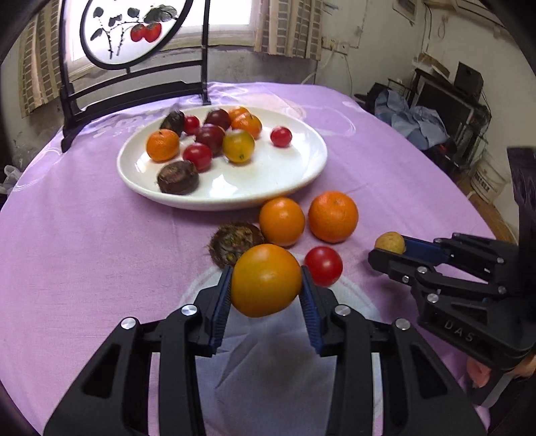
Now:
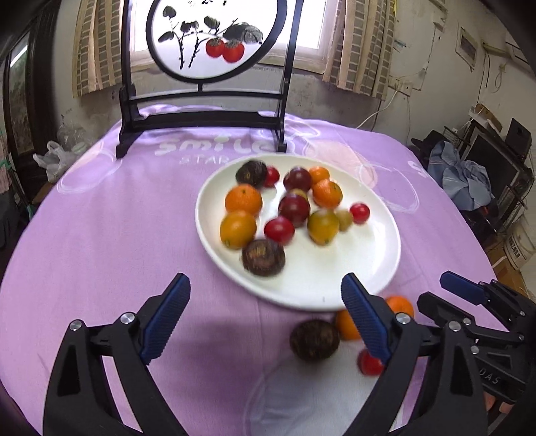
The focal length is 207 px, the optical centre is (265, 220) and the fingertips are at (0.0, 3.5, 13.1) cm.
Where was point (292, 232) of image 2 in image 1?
[209, 157]
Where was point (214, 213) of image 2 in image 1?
[137, 160]
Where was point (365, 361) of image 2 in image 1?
[312, 265]
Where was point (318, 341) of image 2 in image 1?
[236, 242]
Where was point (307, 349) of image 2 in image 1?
[224, 253]
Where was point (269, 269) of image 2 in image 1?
[182, 182]
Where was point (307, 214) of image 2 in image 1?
[221, 140]
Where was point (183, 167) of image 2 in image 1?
[116, 138]
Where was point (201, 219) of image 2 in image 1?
[123, 164]
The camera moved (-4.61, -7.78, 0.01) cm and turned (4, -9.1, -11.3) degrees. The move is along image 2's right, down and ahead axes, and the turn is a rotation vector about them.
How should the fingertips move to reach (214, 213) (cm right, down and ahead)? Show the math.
Same point in image 1: (137, 160)
Lens distortion: too large to triangulate
Depth: about 24.2 cm
Right of the camera = (x - centre x) * depth / focal length = (214 - 265) * 24.2 / 207 = -6.0 cm
Down from the camera = (y - centre y) * depth / focal length = (213 - 220) * 24.2 / 207 = -0.8 cm
Offset = (right, down, depth) - fingertips = (-6.0, -0.8, 24.2) - (0.0, 3.5, 13.1) = (-6.0, -4.3, 11.1) cm
Between the fingers? no
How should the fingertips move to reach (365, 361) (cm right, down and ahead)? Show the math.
Same point in image 1: (312, 265)
Lens distortion: too large to triangulate
Depth: about 13.5 cm
Right of the camera: about 8.9 cm
Down from the camera: about 12.4 cm
Offset = (right, down, depth) - fingertips = (8.9, 12.4, 13.5) - (0.0, 3.5, 13.1) = (8.9, 8.9, 0.4) cm
Between the fingers? no
